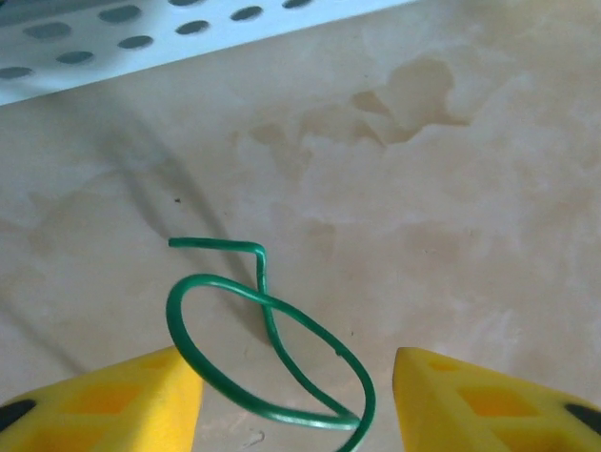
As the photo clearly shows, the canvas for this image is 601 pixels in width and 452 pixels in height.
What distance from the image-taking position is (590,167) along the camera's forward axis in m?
0.149

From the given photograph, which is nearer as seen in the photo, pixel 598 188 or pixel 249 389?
pixel 249 389

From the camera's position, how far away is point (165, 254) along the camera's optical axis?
118 millimetres

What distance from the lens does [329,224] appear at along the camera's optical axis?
0.421 feet

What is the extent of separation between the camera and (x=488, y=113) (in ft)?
0.458

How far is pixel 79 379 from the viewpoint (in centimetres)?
7.2

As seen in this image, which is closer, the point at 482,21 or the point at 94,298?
the point at 94,298

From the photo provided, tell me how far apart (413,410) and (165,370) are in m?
0.053

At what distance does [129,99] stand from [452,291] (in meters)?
0.128

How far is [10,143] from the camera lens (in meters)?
0.108

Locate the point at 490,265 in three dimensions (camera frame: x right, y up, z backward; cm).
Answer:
(7.1, -1.5, -14.1)

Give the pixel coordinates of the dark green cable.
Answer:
(268, 325)

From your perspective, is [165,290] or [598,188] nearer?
[165,290]

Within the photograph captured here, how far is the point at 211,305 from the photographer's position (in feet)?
0.397

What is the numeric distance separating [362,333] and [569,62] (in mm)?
131

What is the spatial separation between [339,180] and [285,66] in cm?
4.2

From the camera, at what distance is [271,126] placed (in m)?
0.123

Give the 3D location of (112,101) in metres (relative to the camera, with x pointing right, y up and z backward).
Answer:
(-0.058, 0.038, -0.113)
